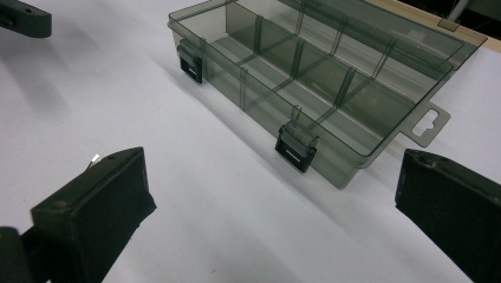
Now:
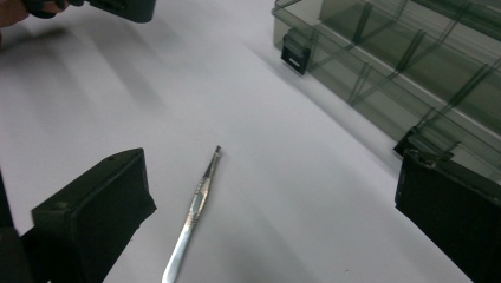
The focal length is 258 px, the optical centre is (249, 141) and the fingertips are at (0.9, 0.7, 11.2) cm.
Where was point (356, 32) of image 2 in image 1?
[254, 44]
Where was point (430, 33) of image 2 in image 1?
[324, 43]
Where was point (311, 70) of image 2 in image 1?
[209, 79]
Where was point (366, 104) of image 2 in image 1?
[259, 108]
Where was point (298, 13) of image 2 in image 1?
[196, 27]
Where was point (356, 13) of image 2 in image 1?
[253, 27]
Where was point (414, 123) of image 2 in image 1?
[285, 122]
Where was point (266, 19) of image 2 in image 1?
[168, 31]
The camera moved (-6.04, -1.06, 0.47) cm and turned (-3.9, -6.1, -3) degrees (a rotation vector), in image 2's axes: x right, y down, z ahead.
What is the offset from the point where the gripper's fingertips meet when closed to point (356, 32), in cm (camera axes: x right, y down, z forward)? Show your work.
Match in image 1: (254, 44)
Lens distortion: small
With the camera's turn undone = (254, 44) rotated by (3.9, 6.1, 3) degrees = (288, 24)
Parallax in x = 288 − 356 = -68 px
Pixels from centre = 288 − 249 = 39 px
Depth = (focal length × move right − pixels from centre × move ahead) / parallax = (258 × (-6.04) − 39 × 0.47) / (-68) = (-1558.32 − 18.33) / (-68) = -1576.65 / (-68) = 23.2 cm
Right of the camera = (x − centre x) × depth / focal length = (356 − 249) × 23.2 / 258 = 9.6 cm
Down from the camera = (y − centre y) × depth / focal length = (32 − 141) × 23.2 / 258 = -9.8 cm
From the fingertips = (right, down, depth) − fingertips = (9.6, -9.8, 23.2) − (0.9, 0.7, 11.2) = (8.7, -10.5, 12.0) cm
If I closed now, would that point be between the fingertips? no
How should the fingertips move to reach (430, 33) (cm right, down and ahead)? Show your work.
Match in image 1: (324, 43)
Lens distortion: small
With the camera's turn undone = (324, 43) rotated by (3.9, 6.1, 3) degrees = (364, 23)
Parallax in x = 364 − 430 = -66 px
Pixels from centre = 364 − 249 = 115 px
Depth = (focal length × move right − pixels from centre × move ahead) / parallax = (258 × (-6.04) − 115 × 0.47) / (-66) = (-1558.32 − 54.05) / (-66) = -1612.37 / (-66) = 24.4 cm
Right of the camera ≈ 17.3 cm
Down from the camera ≈ -10.3 cm
From the fingertips = (right, down, depth) − fingertips = (17.3, -10.3, 24.4) − (0.9, 0.7, 11.2) = (16.4, -11.0, 13.2) cm
If I closed now, would that point be between the fingertips? no
